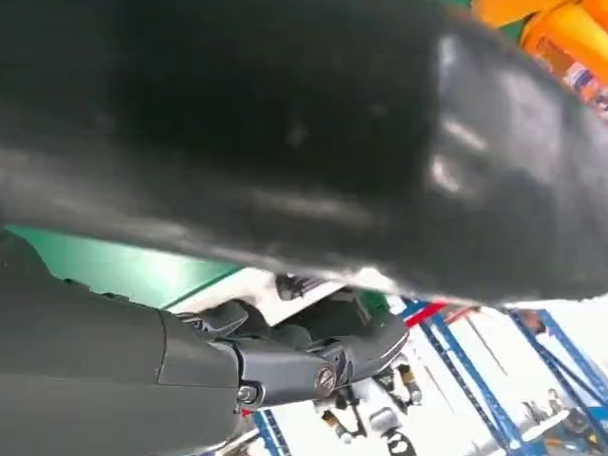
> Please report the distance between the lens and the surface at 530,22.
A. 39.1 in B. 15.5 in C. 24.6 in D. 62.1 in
C.
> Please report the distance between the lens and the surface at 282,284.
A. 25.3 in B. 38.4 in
B.
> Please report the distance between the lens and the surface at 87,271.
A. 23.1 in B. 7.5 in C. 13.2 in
A.
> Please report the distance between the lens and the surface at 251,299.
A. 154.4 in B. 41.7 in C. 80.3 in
B.
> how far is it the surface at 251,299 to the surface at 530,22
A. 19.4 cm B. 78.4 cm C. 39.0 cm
B.
